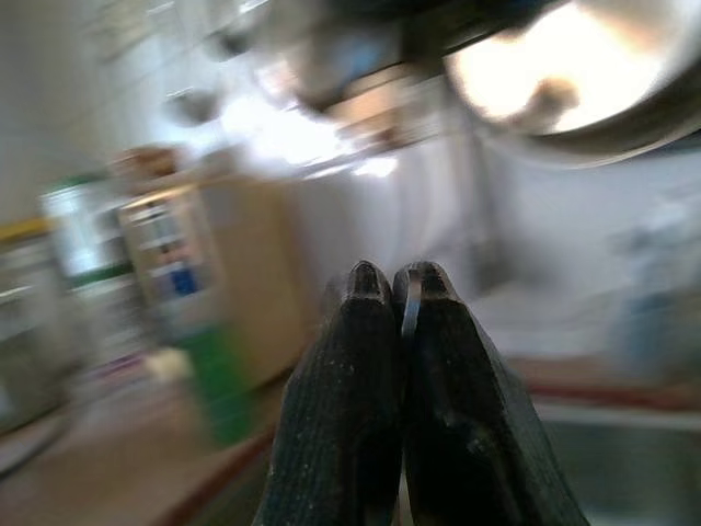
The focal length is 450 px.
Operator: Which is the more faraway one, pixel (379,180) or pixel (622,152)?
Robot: Pixel (379,180)
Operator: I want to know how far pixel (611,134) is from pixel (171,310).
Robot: 443 millimeters
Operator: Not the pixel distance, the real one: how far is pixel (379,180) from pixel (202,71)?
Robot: 343 millimeters
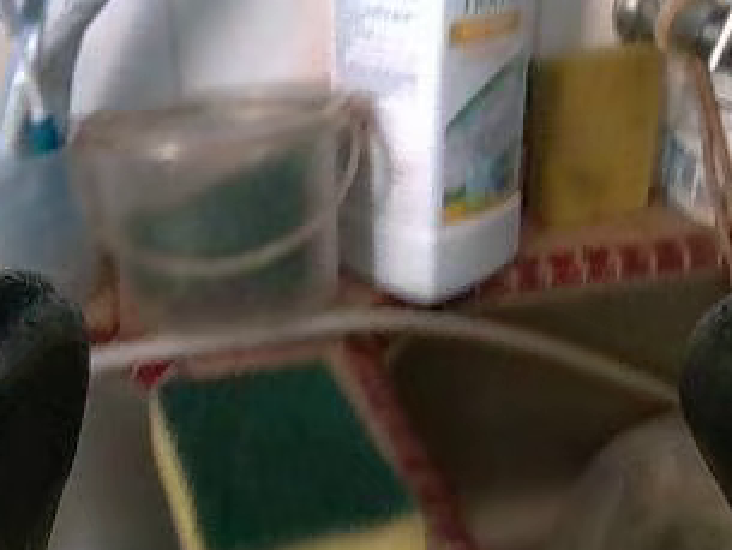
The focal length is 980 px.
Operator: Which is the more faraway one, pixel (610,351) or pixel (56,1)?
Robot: Pixel (610,351)
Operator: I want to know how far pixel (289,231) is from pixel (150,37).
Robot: 134 millimeters
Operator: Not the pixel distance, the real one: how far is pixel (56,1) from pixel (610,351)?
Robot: 313 millimeters
